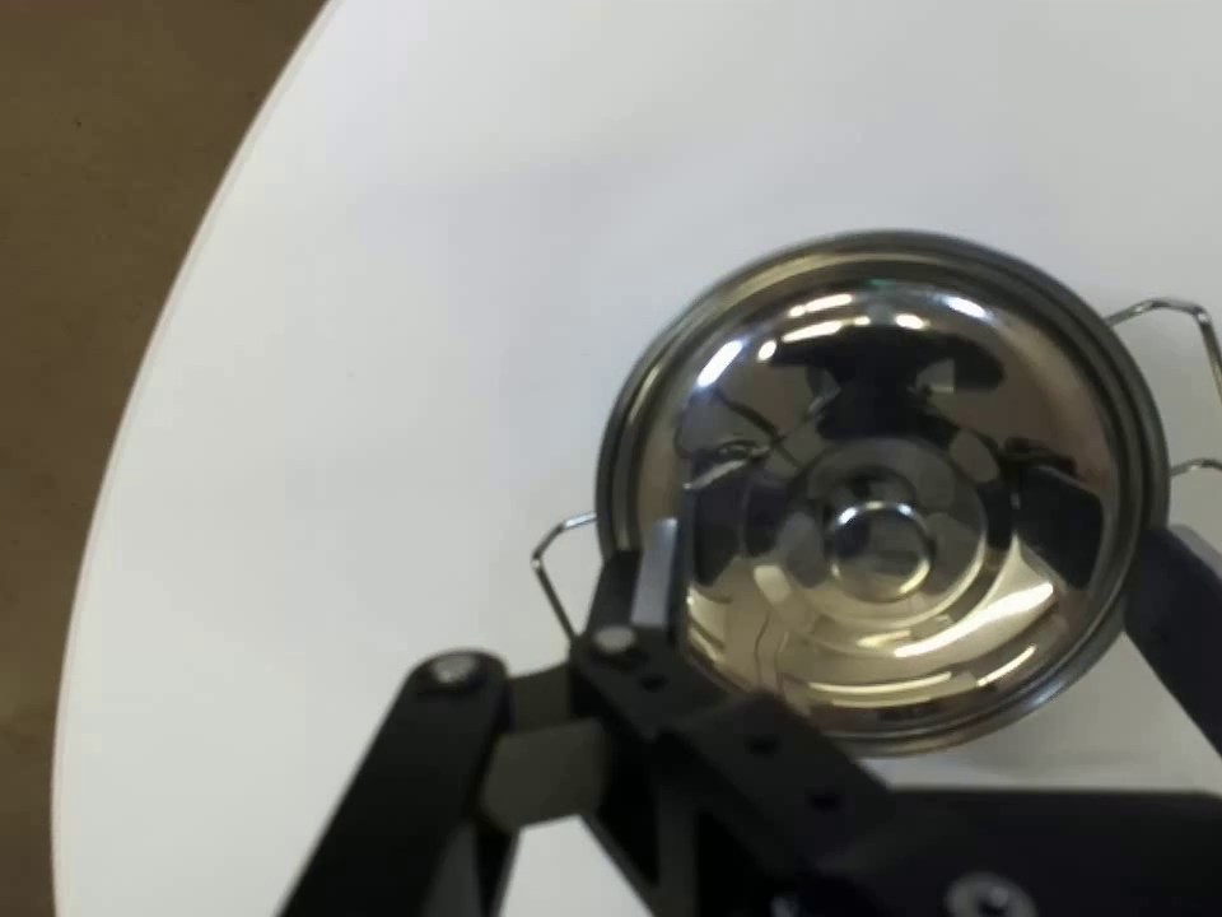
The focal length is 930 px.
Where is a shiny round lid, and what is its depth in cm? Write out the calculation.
Pixel: (882, 424)
Opposite edges: (646, 354), (1115, 594)
Apparent size = sqrt((1115 - 646)^2 + (594 - 354)^2) = 527 px
Real size: about 9.7 cm
Depth = focal length * real size / apparent size = 930 * 9.7 / 527 = 17.1 cm
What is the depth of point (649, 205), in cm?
19.7
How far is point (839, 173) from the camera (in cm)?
19.2
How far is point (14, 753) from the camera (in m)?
1.324
